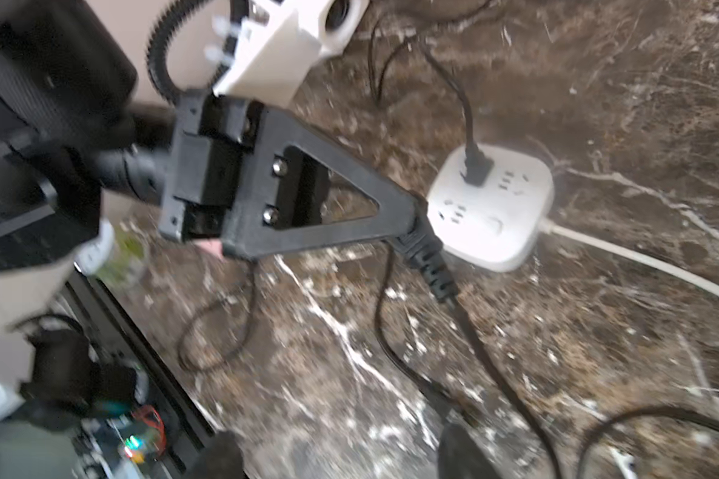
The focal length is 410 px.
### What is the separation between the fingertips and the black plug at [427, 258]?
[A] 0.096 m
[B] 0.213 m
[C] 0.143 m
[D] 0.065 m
[A] 0.096 m

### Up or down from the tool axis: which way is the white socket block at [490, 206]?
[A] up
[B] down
[B] down

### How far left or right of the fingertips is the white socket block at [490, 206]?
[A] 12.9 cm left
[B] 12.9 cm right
[B] 12.9 cm right

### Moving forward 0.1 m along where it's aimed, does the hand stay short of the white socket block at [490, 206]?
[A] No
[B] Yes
[B] Yes

